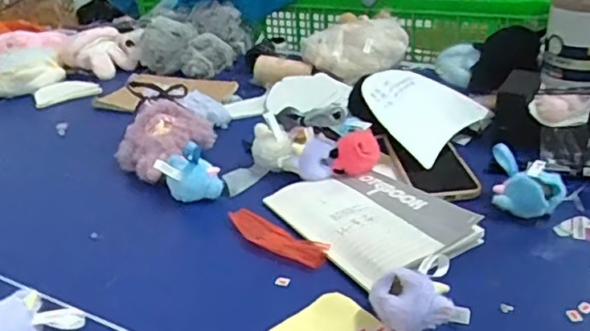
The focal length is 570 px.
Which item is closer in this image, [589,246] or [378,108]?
[589,246]

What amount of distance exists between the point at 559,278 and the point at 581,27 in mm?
396

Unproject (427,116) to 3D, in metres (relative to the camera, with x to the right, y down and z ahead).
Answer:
(0.182, -0.067, 0.786)

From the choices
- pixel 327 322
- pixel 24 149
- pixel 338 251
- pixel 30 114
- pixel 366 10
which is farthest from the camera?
pixel 366 10

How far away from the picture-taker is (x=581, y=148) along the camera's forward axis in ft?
2.209

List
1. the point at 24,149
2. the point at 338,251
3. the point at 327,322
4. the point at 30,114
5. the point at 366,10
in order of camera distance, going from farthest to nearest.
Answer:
the point at 366,10 → the point at 30,114 → the point at 24,149 → the point at 338,251 → the point at 327,322

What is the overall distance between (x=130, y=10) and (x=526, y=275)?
1183mm

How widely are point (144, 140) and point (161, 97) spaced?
83 mm

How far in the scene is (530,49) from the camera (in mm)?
900

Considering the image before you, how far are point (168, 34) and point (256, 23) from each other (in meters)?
0.221

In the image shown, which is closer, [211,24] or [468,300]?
[468,300]

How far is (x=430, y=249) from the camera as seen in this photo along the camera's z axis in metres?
0.535

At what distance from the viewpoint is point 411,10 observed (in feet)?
3.511

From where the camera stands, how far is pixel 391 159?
2.329 ft

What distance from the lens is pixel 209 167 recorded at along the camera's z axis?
65.8cm

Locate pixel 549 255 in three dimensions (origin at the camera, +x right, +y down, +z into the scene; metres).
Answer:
(0.241, 0.085, 0.541)

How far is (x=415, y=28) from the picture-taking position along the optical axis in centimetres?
110.2

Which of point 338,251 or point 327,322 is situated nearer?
point 327,322

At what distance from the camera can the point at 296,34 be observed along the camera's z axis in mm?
1178

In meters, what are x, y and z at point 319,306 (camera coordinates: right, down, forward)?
(0.021, 0.122, 0.493)

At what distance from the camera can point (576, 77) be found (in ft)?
2.573

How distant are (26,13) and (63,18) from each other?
13.3 cm

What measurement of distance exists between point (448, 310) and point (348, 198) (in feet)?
0.682
